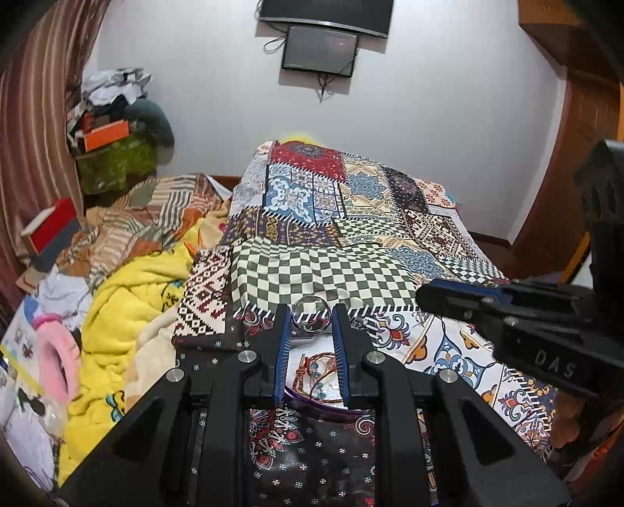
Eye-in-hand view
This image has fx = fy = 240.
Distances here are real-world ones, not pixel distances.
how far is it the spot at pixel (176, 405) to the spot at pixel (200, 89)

approximately 1.614 m

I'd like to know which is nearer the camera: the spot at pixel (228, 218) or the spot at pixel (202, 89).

the spot at pixel (228, 218)

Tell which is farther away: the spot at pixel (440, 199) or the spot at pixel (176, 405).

the spot at pixel (440, 199)

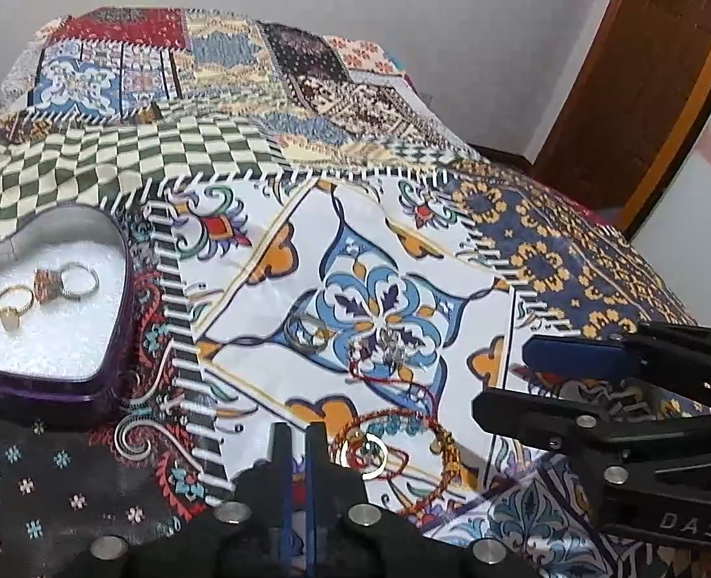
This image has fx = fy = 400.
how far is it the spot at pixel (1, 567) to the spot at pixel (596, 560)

approximately 0.227 m

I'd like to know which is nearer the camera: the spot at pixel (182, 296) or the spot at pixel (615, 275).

the spot at pixel (182, 296)

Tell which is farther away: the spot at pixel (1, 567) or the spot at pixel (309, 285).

the spot at pixel (309, 285)

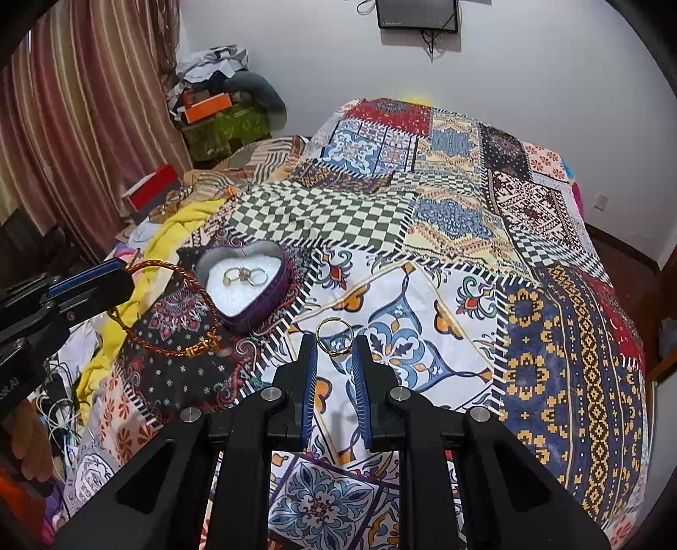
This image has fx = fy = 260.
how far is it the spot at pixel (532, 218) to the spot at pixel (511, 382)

approximately 0.420 m

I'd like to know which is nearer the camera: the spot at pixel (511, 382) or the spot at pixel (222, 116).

the spot at pixel (511, 382)

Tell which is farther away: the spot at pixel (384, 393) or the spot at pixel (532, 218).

the spot at pixel (532, 218)

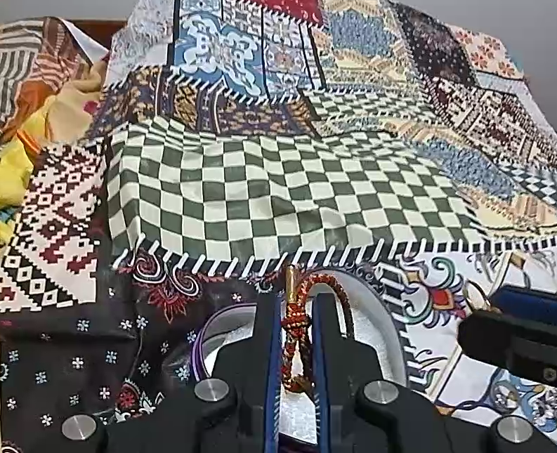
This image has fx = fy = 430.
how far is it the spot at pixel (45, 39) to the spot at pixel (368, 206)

approximately 0.822 m

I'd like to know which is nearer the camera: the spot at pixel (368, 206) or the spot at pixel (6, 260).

the spot at pixel (6, 260)

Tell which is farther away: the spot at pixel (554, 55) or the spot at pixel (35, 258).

the spot at pixel (554, 55)

